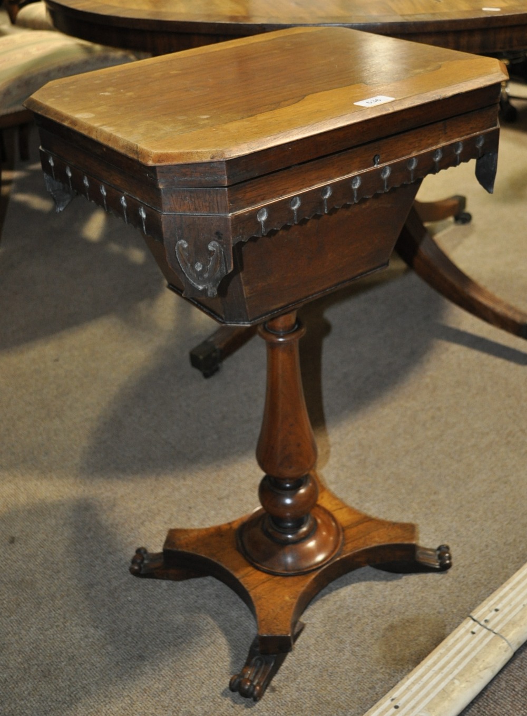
Side to side, the width of the carved scroll decoration @ (201, 268) is about six centimetres.
The true width of the table pedestal leg @ (285, 528) is thirty-nine centimetres.
In real life, the hinged lid is about forty-nine centimetres long.
Comparing the table pedestal leg @ (285, 528) with the hinged lid, the nearer to the camera is the hinged lid.
